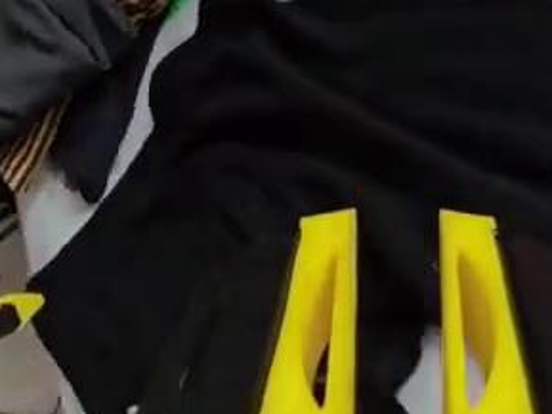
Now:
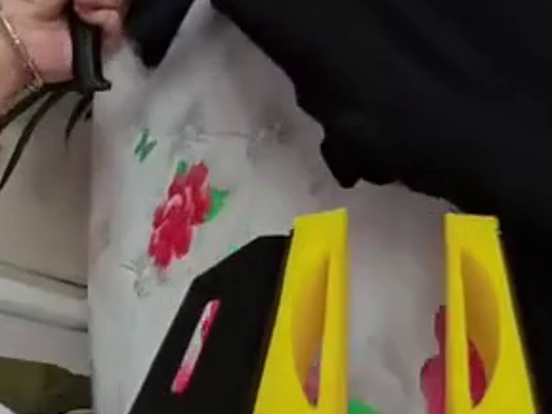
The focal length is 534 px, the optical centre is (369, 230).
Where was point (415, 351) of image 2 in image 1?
out of view
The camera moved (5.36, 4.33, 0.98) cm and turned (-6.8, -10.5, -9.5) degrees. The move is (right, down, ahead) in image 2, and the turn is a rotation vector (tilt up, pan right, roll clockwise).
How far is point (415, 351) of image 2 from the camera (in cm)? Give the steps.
In image 1: out of view, so can't triangulate
Estimated depth ≈ 17.9 cm
